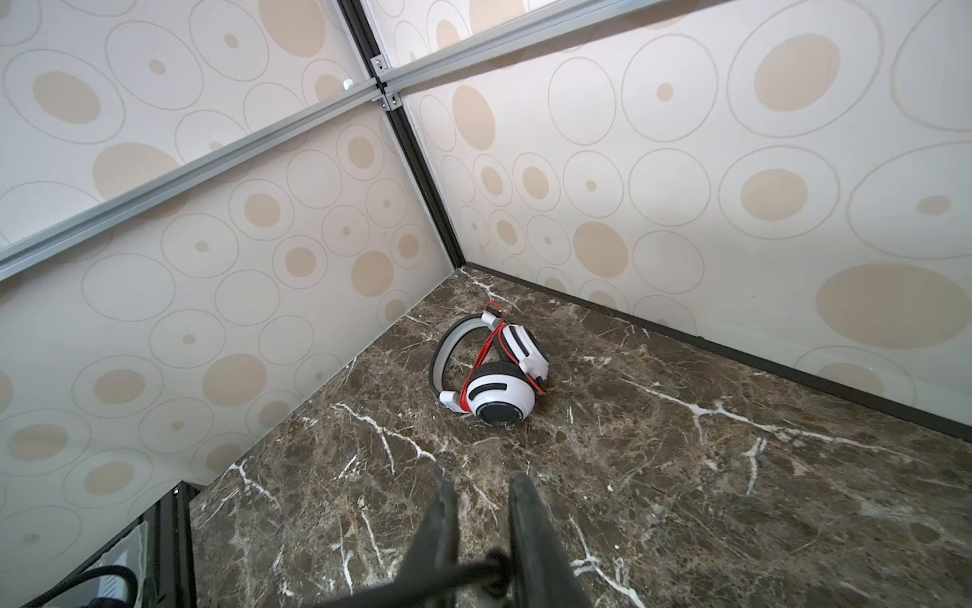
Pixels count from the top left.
The approach-axis offset between the TCP and the white headset at (493, 380) is three hundred one millimetres.
In the photo, the white headset at (493, 380) is found to the right of the gripper.
